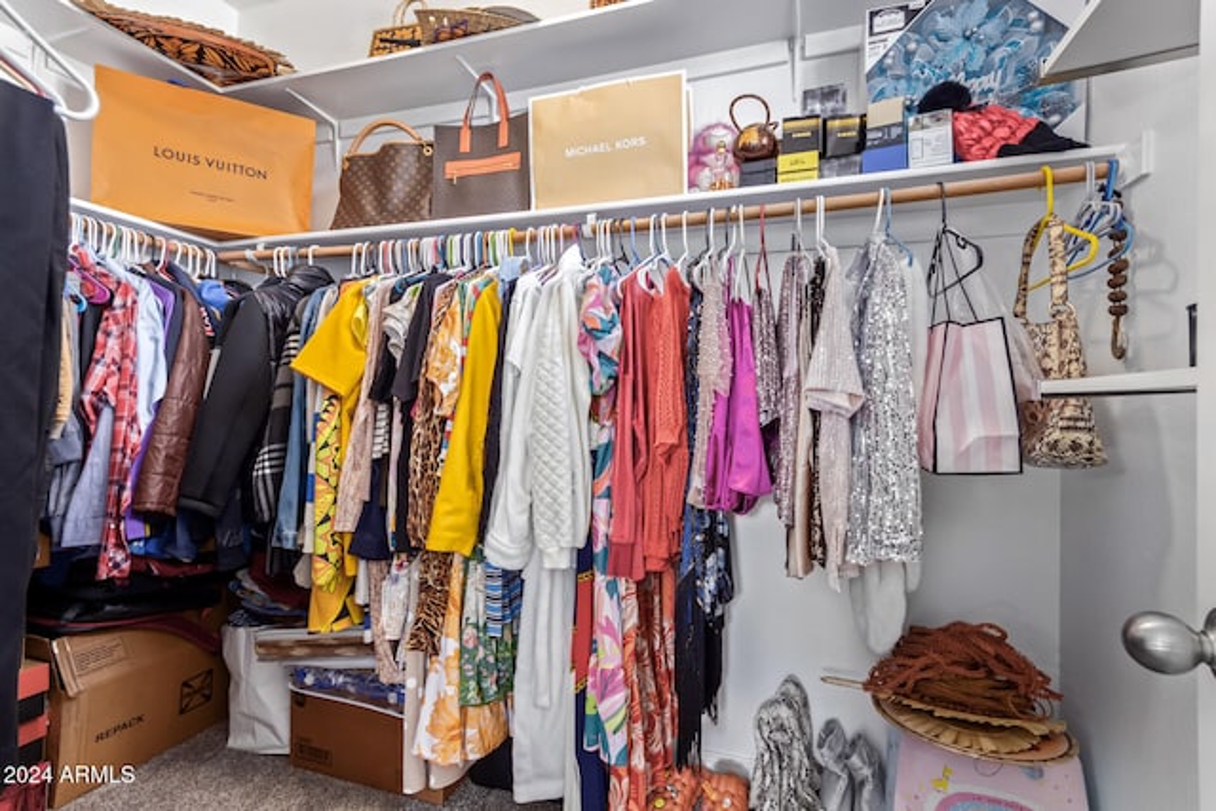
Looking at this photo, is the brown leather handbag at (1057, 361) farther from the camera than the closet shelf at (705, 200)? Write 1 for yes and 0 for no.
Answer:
0
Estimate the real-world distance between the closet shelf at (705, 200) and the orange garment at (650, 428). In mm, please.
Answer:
613 millimetres.
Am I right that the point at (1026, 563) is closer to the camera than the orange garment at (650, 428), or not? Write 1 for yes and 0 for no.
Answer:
0
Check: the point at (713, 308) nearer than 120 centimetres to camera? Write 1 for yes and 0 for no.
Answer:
0
